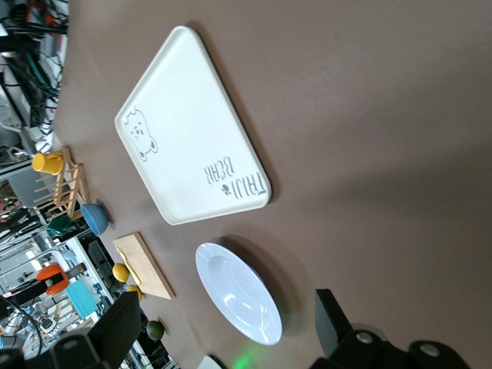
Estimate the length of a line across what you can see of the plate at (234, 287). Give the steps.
Actual size ≈ 21.7 cm
Edge pixels: (202, 244), (276, 343)
Size in the image = √((276 - 202)² + (343 - 244)²) = 124 px
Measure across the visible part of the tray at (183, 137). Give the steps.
Actual size ≈ 26.7 cm
Edge pixels: (149, 65), (221, 214)
Size in the image = √((221 - 149)² + (214 - 65)²) = 165 px
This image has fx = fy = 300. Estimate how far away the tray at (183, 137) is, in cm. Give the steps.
Distance from the camera = focal length · actual size / size in the image = 300 · 26.7 / 165 = 48.5 cm
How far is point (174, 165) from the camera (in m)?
0.56
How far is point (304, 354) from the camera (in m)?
0.54
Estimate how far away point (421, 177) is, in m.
0.26
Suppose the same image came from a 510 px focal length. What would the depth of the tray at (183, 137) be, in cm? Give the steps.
Distance from the camera = focal length · actual size / size in the image = 510 · 26.7 / 165 = 82.5 cm
